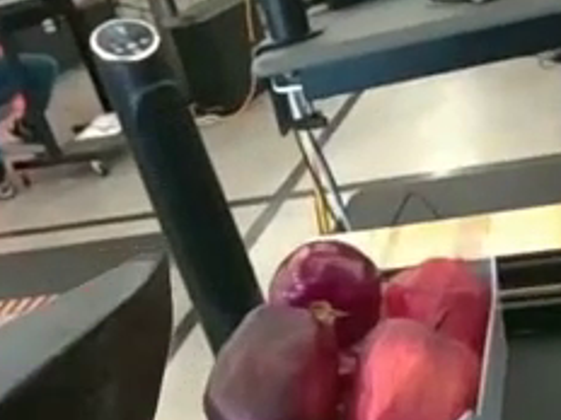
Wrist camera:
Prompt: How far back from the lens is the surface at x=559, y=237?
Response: It's about 60.1cm away.

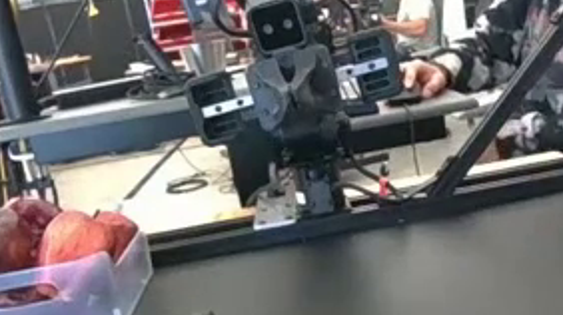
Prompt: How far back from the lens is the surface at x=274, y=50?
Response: It's about 59.3cm away.

